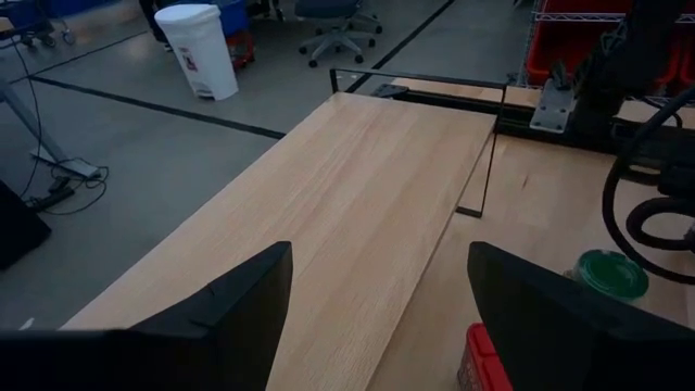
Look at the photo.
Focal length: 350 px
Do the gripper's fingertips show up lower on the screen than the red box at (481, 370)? nope
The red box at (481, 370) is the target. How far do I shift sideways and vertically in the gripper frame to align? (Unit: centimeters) 8.4 centimetres right and 14.6 centimetres down
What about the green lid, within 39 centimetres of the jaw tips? yep
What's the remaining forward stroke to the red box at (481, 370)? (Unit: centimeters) about 9.7 centimetres
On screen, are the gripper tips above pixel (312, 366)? yep
